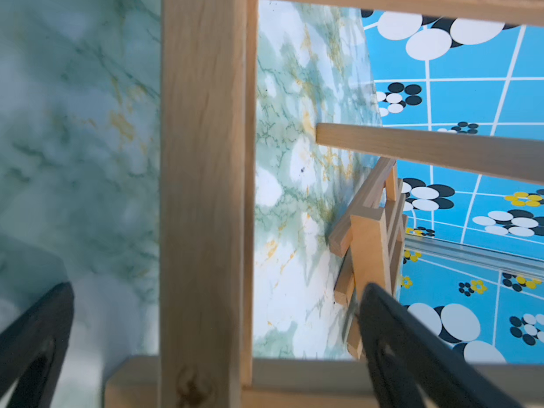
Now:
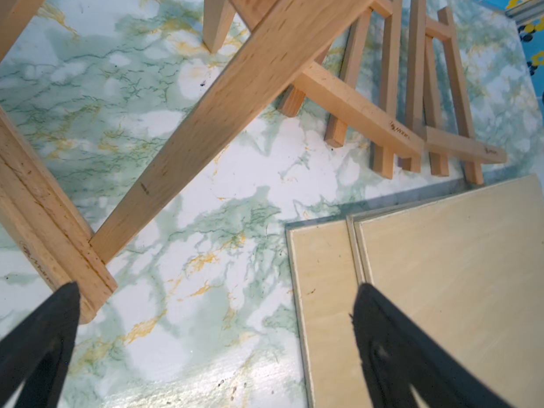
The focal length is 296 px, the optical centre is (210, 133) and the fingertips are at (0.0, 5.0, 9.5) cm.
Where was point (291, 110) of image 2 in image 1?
[342, 249]
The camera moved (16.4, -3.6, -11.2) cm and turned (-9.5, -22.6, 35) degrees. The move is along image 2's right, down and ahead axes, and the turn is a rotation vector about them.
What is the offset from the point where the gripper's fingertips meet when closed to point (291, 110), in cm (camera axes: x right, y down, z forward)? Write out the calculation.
Same point in image 1: (342, 249)
Lens distortion: small
Without the rotation = (342, 249) rotated by (9.5, 22.6, -35) degrees = (557, 60)
Shift in x = 557 - 291 = 266 px
Pixels from centre = 557 - 210 = 347 px
Depth = (focal length * move right - pixels from centre * move ahead) / shift = (296 * 16.4 - 347 * (-11.2)) / 266 = (4854.4 - (-3886.4)) / 266 = 8740.8 / 266 = 32.9 cm
Right of the camera: about 9.1 cm
Down from the camera: about -2.4 cm
From the fingertips = (right, down, depth) - fingertips = (9.1, -2.4, 32.9) - (0.0, 5.0, 9.5) = (9.1, -7.4, 23.4) cm
Between the fingers? no
